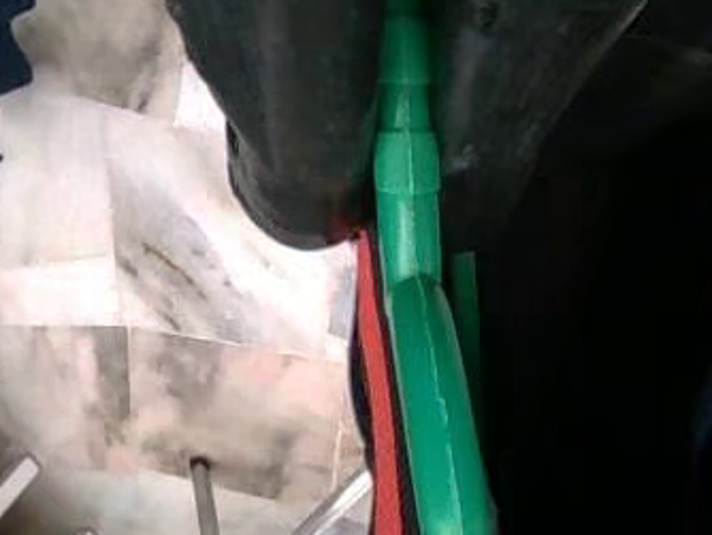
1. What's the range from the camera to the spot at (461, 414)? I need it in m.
0.071 metres
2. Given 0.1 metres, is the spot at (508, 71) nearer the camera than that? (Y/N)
Y
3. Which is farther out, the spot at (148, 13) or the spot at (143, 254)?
the spot at (143, 254)
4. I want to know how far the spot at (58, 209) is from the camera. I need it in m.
1.130 metres
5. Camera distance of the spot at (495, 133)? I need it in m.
0.070 metres
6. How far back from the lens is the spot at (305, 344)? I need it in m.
1.124 metres
